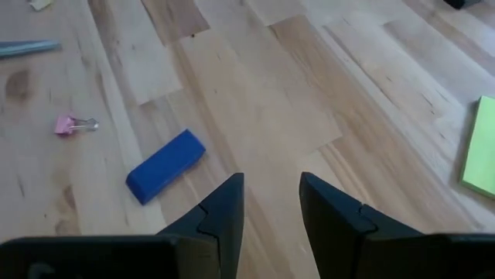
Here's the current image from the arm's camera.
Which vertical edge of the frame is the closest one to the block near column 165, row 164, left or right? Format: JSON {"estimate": "left"}
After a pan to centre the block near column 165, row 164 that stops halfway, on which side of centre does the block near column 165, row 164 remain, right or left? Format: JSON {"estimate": "left"}
